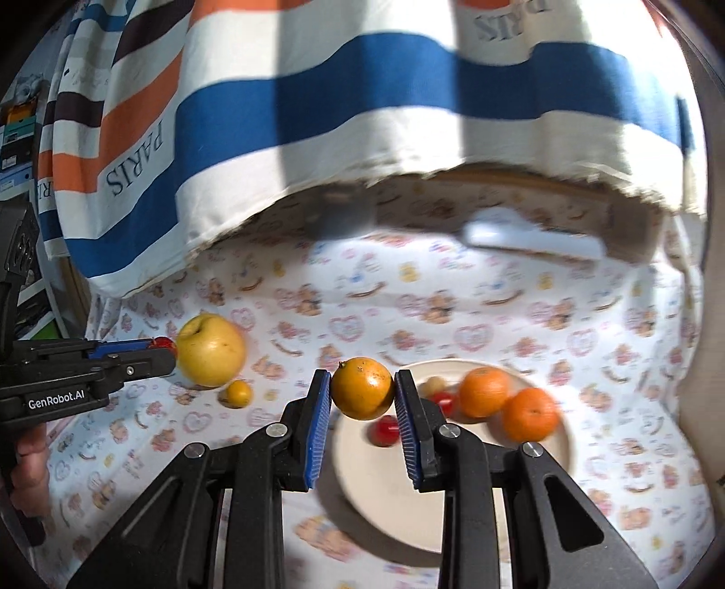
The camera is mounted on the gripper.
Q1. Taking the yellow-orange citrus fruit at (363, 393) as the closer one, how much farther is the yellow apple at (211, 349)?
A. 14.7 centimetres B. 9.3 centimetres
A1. A

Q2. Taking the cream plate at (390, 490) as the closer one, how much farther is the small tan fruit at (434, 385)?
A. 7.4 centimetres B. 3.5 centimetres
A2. A

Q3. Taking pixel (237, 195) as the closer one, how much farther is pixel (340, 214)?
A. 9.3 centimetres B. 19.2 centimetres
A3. A

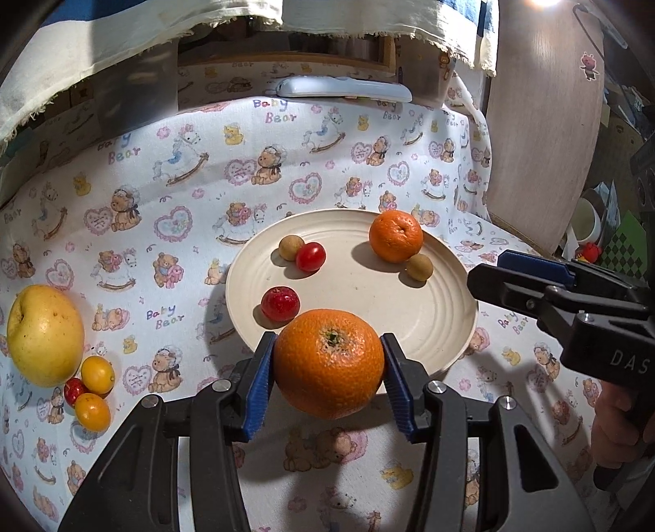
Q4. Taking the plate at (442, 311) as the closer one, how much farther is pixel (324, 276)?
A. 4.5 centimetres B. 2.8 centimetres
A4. B

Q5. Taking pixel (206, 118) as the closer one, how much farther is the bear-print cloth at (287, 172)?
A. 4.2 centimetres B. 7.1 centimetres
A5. B

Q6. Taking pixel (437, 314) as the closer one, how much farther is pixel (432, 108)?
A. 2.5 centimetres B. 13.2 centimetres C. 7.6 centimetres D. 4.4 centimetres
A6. C

